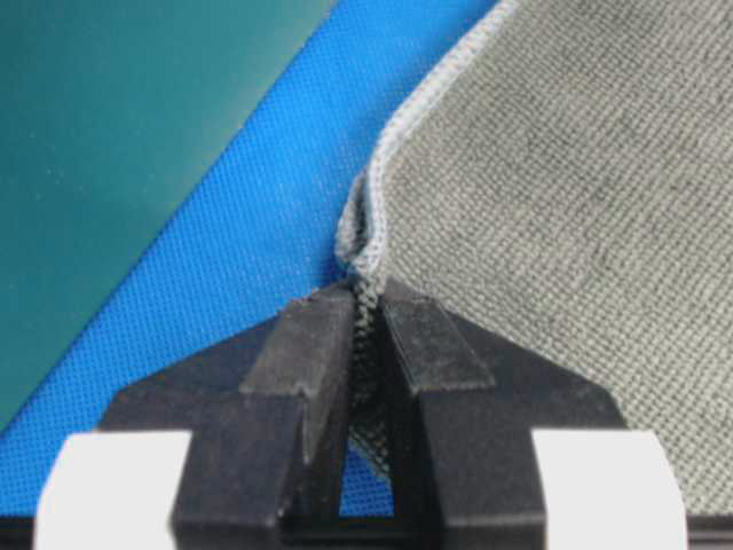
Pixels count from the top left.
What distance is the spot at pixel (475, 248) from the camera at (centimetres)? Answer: 16.3 centimetres.
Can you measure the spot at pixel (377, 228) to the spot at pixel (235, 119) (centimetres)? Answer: 4.2 centimetres.
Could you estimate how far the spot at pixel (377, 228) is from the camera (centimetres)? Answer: 15.3 centimetres.
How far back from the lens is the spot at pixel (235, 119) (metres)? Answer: 0.165 metres.
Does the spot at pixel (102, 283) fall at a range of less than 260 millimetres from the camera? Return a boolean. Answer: True
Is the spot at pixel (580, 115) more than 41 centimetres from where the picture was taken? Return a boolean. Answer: False
